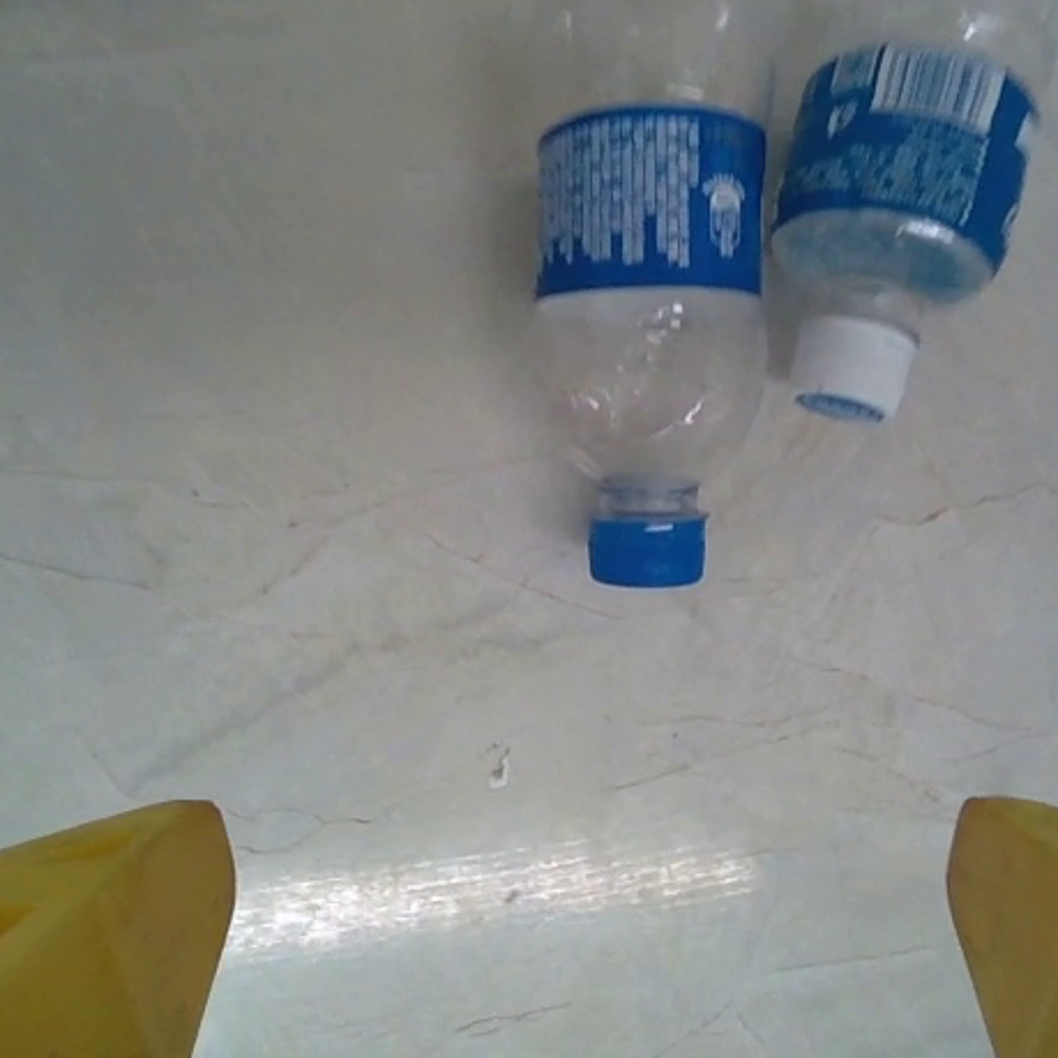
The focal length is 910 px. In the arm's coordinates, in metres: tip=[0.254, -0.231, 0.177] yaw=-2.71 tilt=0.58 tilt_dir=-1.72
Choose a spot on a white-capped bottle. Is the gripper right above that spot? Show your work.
White-capped bottle: at (900, 160)
Spot straight below the gripper: (384, 654)
Error right in the image ≈ 0.118 m
Error up in the image ≈ 0.123 m
Image right, in the arm's axes = (cos(yaw), sin(yaw)) = (cos(-2.71), sin(-2.71)) = (-0.908, -0.418)
Image up, in the arm's axes = (-sin(yaw), cos(yaw)) = (0.418, -0.908)
Move = error right × image right + error up × image up = 0.118 × (-0.908, -0.418) + 0.123 × (0.418, -0.908) = (-0.056, -0.161) m
Target = tip + move = (0.254, -0.231) + (-0.056, -0.161) = (0.198, -0.392) m
Distance to move = √((-0.056)² + (-0.161)²) = 0.170 m
Lined up (within 0.02 m)? 0.170 ≥ 0.02, so no
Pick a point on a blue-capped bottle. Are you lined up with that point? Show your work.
Blue-capped bottle: at (648, 298)
Spot straight below the gripper: (384, 654)
Error right in the image ≈ 0.054 m
Error up in the image ≈ 0.085 m
Image right, in the arm's axes = (cos(yaw), sin(yaw)) = (cos(-2.71), sin(-2.71)) = (-0.908, -0.418)
Image up, in the arm's axes = (-sin(yaw), cos(yaw)) = (0.418, -0.908)
Move = error right × image right + error up × image up = 0.054 × (-0.908, -0.418) + 0.085 × (0.418, -0.908) = (-0.014, -0.100) m
Target = tip + move = (0.254, -0.231) + (-0.014, -0.100) = (0.240, -0.331) m
Distance to move = √((-0.014)² + (-0.100)²) = 0.101 m
Lined up (within 0.02 m)? 0.101 ≥ 0.02, so no
